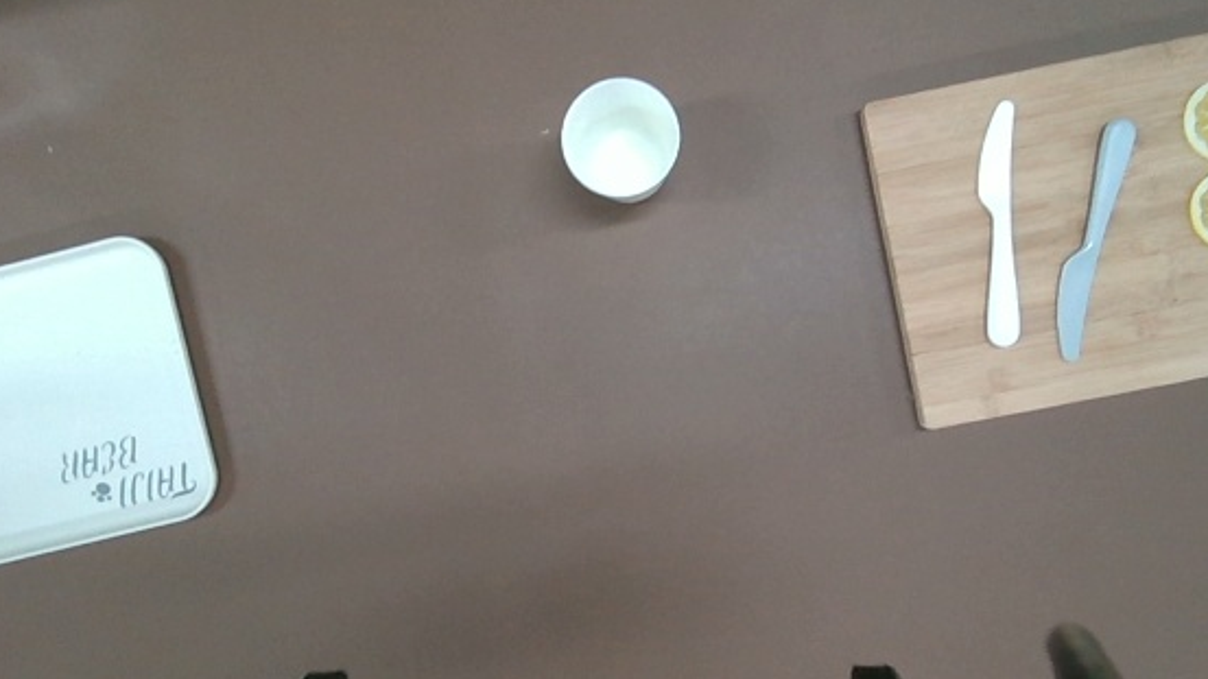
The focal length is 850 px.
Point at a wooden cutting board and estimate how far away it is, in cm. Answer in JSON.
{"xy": [1182, 308], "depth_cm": 59.6}
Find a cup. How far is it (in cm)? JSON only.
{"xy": [619, 138], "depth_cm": 56.4}
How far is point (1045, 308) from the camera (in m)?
0.60
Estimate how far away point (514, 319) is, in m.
0.63
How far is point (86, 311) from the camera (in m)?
0.64
